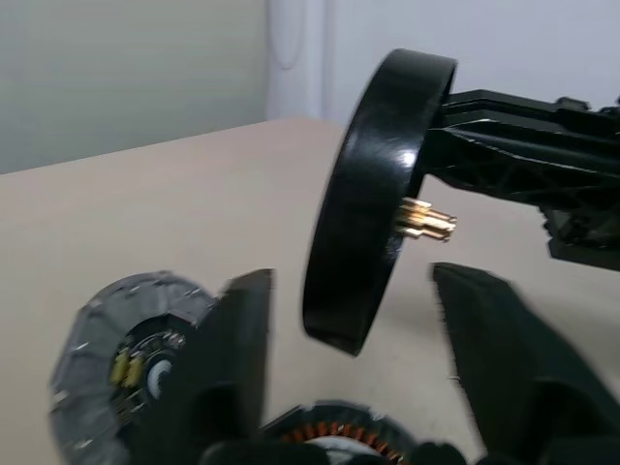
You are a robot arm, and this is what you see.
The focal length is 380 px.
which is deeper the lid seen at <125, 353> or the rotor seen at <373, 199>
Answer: The lid.
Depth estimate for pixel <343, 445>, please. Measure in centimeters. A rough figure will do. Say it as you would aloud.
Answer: Eighteen centimetres.
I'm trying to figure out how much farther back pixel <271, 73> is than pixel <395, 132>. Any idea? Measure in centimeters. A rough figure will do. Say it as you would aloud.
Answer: Ninety centimetres.
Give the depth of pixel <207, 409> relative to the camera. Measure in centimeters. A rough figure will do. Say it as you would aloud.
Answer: Seven centimetres.
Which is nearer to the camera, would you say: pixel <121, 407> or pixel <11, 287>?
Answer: Pixel <121, 407>.
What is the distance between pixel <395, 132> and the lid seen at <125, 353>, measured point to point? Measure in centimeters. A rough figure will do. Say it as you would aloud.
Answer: Thirteen centimetres.
